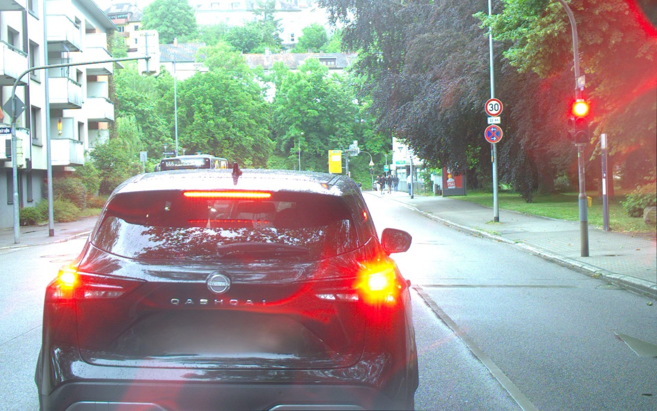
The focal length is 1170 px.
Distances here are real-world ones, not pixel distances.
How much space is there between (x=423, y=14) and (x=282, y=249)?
2348 inches

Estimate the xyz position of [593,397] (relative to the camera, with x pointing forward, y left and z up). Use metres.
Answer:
(8.68, -1.97, -1.44)

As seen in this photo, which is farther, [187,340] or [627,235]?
[627,235]

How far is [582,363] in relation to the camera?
10.4 metres

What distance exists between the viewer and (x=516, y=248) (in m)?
27.3

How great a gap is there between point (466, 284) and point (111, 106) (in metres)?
49.8

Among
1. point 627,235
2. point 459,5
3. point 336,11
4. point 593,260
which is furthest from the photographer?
point 336,11

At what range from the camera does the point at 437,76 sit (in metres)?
58.8

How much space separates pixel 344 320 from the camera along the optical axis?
205 inches

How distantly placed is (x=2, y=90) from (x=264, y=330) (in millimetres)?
36294

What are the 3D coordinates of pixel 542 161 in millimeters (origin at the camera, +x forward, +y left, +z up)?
(55249, -10177, 1860)

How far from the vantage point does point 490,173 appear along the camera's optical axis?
6996 centimetres

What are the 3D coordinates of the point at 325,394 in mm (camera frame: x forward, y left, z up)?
(5073, 5, -828)

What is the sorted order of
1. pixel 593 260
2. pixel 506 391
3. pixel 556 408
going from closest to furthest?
pixel 556 408
pixel 506 391
pixel 593 260

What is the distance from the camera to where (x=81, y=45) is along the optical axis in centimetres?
5518

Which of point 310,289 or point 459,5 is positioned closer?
point 310,289

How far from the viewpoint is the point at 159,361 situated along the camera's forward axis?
515 cm

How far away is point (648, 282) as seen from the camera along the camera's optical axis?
17670 millimetres

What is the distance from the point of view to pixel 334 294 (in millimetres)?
5203

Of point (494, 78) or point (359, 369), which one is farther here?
point (494, 78)

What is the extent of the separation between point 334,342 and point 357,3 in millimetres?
59497

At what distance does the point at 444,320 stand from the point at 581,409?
17.4 ft

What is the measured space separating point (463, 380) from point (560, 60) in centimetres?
2612
